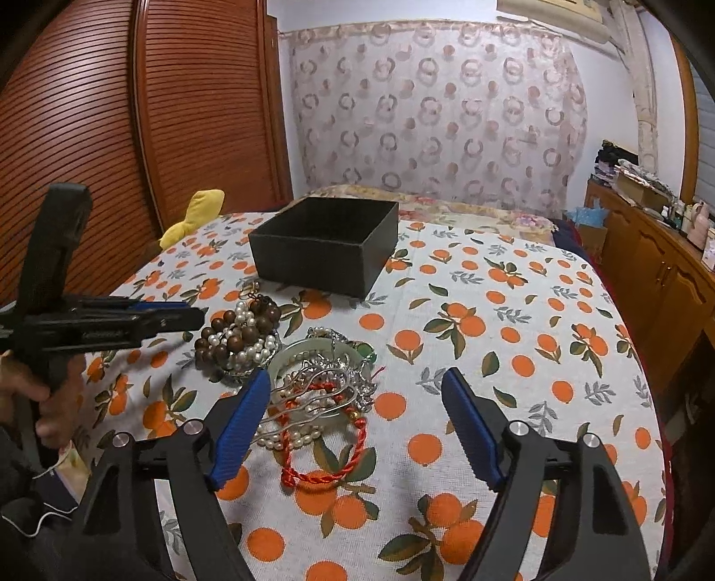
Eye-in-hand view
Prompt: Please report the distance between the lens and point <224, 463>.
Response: The depth is 63 mm.

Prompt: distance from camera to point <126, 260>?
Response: 673 mm from the camera.

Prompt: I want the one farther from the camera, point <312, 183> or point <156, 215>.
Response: Point <312, 183> is more distant.

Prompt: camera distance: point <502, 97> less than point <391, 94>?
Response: yes

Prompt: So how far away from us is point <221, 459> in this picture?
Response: Around 62 mm.

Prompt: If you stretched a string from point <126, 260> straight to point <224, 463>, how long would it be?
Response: Roughly 966 mm in a straight line.

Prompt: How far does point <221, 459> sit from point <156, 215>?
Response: roughly 1024 mm

